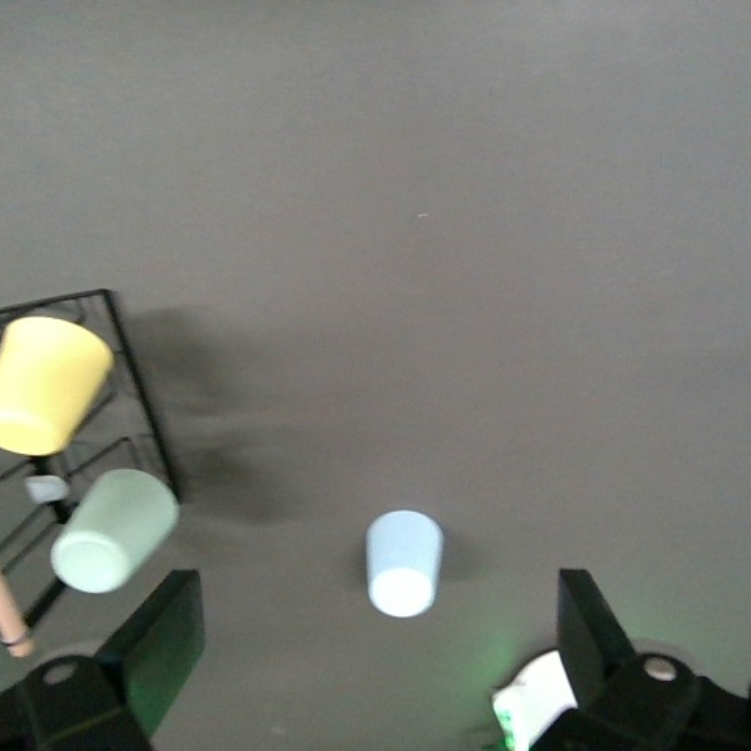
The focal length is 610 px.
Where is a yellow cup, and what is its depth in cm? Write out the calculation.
Pixel: (43, 384)
Edge pixels: (22, 454), (67, 320)
Span in pixels = √((67 − 22)² + (454 − 320)²) = 141 px
Physical span ≈ 10.2 cm
Distance from the camera = focal length × physical span ÷ span in pixels = 610 × 10.2 ÷ 141 = 44.1 cm
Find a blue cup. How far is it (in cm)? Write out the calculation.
Pixel: (404, 564)
Edge pixels: (405, 510), (405, 617)
Span in pixels = 617 − 510 = 107 px
Physical span ≈ 10.5 cm
Distance from the camera = focal length × physical span ÷ span in pixels = 610 × 10.5 ÷ 107 = 59.9 cm
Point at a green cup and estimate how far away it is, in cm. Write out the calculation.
Pixel: (111, 534)
Edge pixels: (76, 589), (154, 476)
Span in pixels = √((154 − 76)² + (589 − 476)²) = 137 px
Physical span ≈ 10.8 cm
Distance from the camera = focal length × physical span ÷ span in pixels = 610 × 10.8 ÷ 137 = 48.1 cm
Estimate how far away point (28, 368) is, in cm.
42.4
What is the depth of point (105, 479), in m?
0.525
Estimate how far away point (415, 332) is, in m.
0.555
